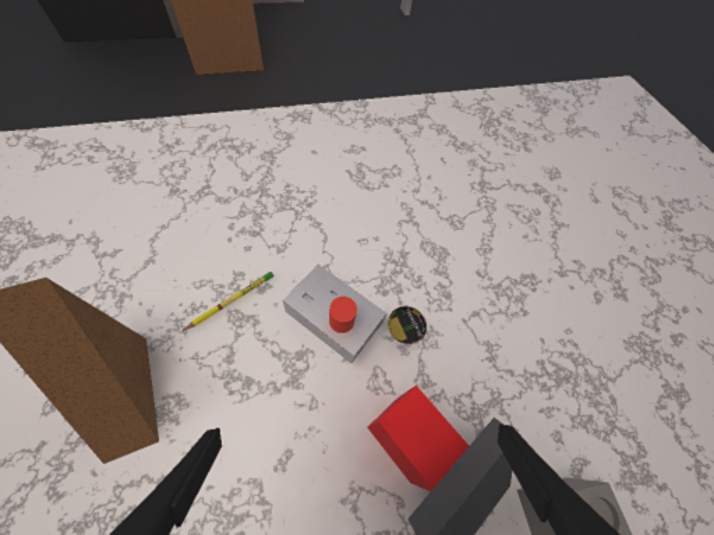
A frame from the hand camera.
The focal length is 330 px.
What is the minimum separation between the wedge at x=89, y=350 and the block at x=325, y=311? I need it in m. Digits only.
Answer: 0.169
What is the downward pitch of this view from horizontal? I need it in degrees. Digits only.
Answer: 61
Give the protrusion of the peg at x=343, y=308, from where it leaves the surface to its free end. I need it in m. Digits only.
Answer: 0.039
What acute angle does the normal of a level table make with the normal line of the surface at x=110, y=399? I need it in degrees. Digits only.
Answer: 54
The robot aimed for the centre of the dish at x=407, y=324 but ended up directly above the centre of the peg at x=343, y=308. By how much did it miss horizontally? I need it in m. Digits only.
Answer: 0.088
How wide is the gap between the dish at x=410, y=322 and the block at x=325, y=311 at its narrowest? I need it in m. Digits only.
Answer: 0.006
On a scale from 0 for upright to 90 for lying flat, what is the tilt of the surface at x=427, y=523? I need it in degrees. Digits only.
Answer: 61
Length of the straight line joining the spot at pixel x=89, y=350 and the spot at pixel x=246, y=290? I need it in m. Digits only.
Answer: 0.177
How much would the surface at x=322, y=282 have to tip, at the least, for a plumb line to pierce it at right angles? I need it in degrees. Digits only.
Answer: 0
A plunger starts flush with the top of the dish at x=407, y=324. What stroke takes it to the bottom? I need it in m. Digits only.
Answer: 0.008
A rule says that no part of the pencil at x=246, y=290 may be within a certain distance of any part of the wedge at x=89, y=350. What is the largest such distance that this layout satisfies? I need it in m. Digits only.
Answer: 0.042
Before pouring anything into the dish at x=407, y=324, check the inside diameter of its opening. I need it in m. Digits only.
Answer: 0.049
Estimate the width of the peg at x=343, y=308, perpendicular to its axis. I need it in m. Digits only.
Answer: 0.031
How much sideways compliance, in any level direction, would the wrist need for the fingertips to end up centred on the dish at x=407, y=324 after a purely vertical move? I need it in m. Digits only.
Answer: 0.165
